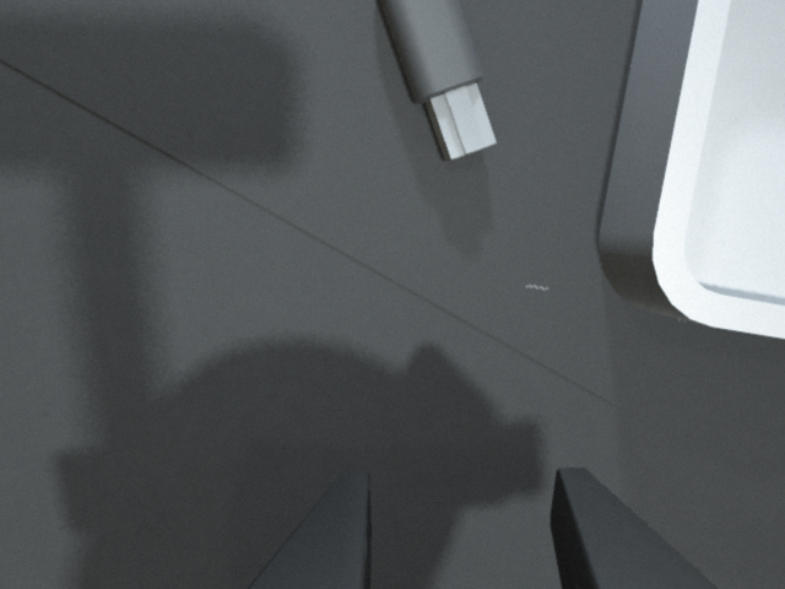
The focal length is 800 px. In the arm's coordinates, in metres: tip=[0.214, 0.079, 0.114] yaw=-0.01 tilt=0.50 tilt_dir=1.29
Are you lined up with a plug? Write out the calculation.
Plug: pixel (442, 71)
Spot straight below the gripper: (391, 391)
Gap right in the picture ≈ 0.010 m
Gap up in the picture ≈ 0.076 m
Picture right, in the arm's axes = (cos(yaw), sin(yaw)) = (cos(-0.01), sin(-0.01)) = (1.000, -0.010)
Picture up, in the arm's axes = (-sin(yaw), cos(yaw)) = (0.010, 1.000)
Move = gap right × picture right + gap up × picture up = 0.010 × (1.000, -0.010) + 0.076 × (0.010, 1.000) = (0.011, 0.076) m
New position = tip + move = (0.214, 0.079) + (0.011, 0.076) = (0.225, 0.155) m
Length of the move = √(0.011² + 0.076²) = 0.077 m
Lined up (within 0.02 m)? 0.077 ≥ 0.02, so no
